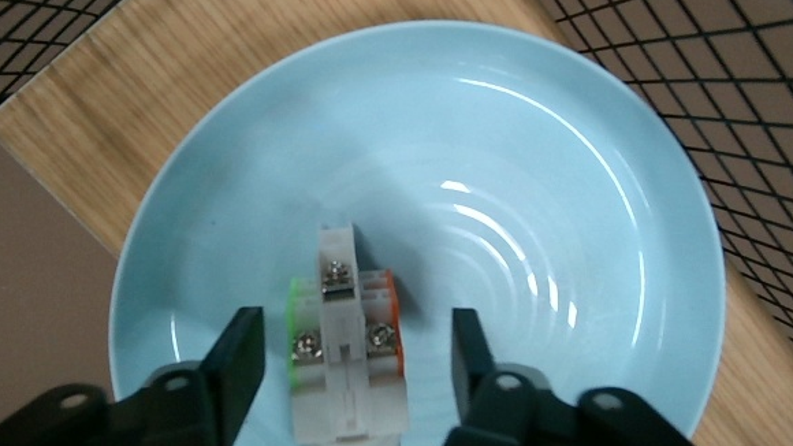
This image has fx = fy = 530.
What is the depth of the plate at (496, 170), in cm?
15.4
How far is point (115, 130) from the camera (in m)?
0.156
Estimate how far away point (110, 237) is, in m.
0.161
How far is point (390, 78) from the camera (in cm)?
15.5
